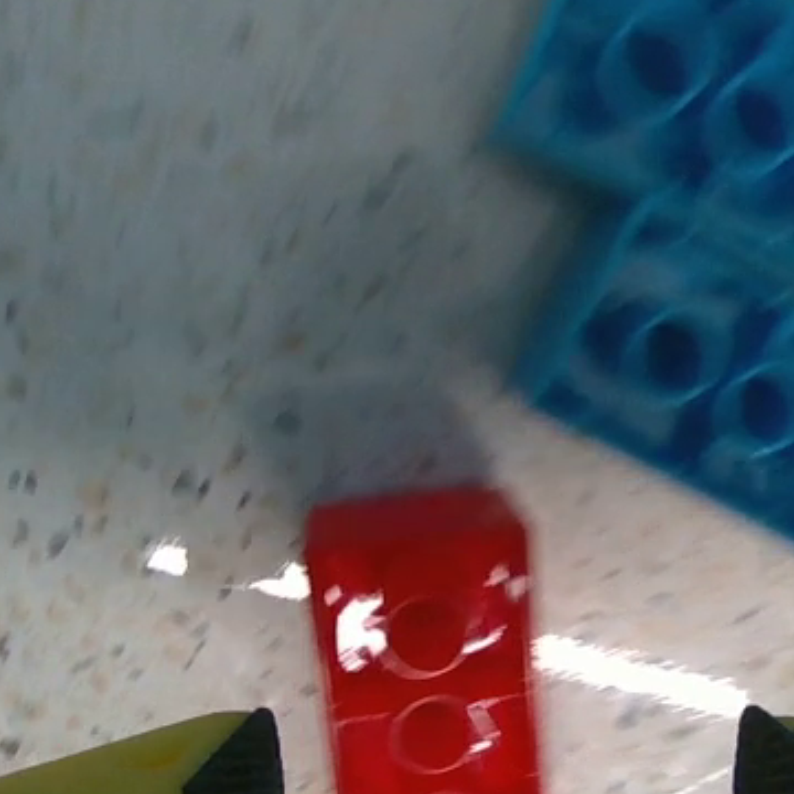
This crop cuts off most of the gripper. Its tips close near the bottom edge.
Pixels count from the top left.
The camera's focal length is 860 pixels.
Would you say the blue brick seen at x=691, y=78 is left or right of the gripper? right
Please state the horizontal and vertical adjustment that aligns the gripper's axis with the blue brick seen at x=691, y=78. right by 22 millimetres, up by 65 millimetres
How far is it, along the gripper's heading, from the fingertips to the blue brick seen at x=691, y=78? 51 millimetres
